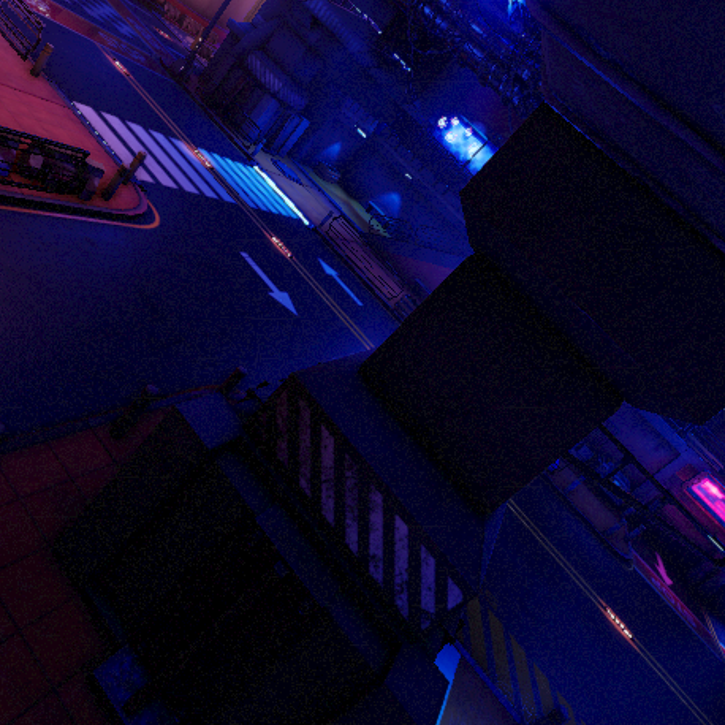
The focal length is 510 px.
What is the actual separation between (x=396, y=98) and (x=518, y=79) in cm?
1581

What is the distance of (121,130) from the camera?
17070 mm

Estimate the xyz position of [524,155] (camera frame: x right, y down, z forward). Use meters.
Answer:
(1.49, -1.90, 4.41)

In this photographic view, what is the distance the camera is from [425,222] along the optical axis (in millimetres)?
35051

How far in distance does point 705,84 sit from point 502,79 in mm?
23375

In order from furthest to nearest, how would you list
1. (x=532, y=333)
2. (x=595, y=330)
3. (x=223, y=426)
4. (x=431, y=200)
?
1. (x=431, y=200)
2. (x=223, y=426)
3. (x=532, y=333)
4. (x=595, y=330)

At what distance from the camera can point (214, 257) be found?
1529 cm

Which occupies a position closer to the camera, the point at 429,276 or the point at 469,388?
the point at 469,388

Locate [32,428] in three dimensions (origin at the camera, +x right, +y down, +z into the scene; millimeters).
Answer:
(-4722, 894, 7674)

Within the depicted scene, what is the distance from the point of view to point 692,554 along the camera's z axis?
2650 centimetres

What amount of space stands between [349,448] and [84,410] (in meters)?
5.21

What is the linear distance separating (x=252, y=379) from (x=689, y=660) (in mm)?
18872

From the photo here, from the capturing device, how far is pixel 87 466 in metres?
7.64

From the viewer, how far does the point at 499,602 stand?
1293cm

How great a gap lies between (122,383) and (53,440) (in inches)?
79.1

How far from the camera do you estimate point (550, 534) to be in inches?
715

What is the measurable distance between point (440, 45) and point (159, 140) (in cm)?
1582

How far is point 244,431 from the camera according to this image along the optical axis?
604 centimetres

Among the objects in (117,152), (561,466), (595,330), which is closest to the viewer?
(595,330)

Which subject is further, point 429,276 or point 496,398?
point 429,276

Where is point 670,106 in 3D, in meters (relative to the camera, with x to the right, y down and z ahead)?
(1.67, -1.38, 2.53)

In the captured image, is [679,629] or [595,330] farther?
[679,629]

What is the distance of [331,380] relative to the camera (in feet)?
18.9
